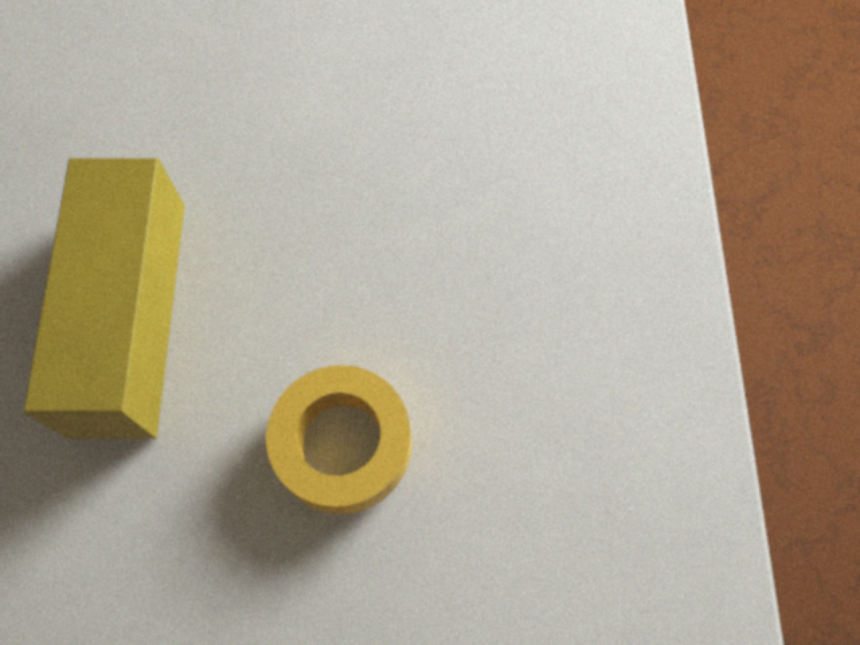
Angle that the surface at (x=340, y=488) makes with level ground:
0°
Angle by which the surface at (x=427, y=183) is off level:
0°
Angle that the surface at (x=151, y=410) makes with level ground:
90°
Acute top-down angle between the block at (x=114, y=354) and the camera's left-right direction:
90°
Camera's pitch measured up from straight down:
21°
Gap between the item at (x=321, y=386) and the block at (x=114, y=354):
4.7 centimetres
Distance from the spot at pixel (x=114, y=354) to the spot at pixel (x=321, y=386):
7.6 centimetres
